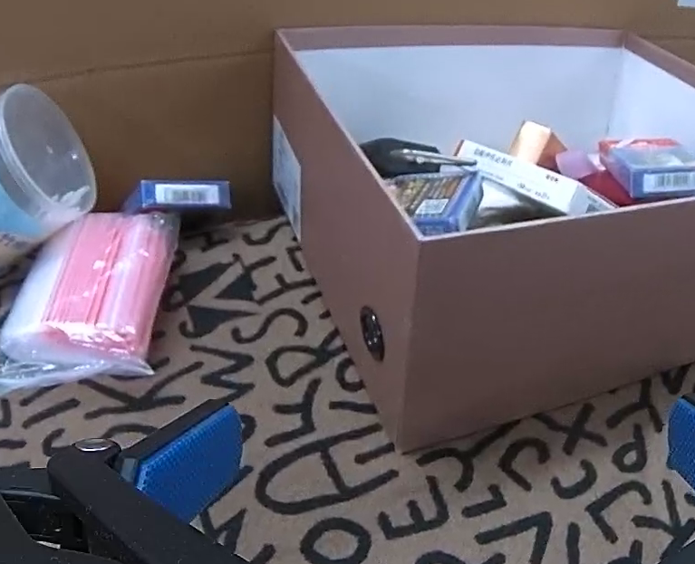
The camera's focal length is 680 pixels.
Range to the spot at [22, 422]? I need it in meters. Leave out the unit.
0.315

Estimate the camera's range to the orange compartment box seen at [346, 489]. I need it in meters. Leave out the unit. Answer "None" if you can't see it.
None

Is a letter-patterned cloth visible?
yes

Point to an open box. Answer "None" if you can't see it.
[522, 316]

